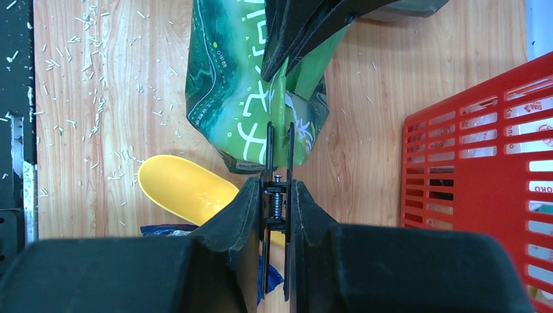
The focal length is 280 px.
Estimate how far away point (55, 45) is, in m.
0.321
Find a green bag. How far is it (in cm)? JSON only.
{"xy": [235, 101], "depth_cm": 22.3}
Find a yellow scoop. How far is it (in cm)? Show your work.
Position in the image: (181, 186)
Edges: (172, 212), (196, 164)
Size in the image = √((196 − 172)² + (212 − 164)²) = 54 px
True size ≈ 5.7 cm
Distance from the camera = focal length × true size ÷ size in the image = 280 × 5.7 ÷ 54 = 29.6 cm
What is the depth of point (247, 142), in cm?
20.2
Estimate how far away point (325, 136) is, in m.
0.383
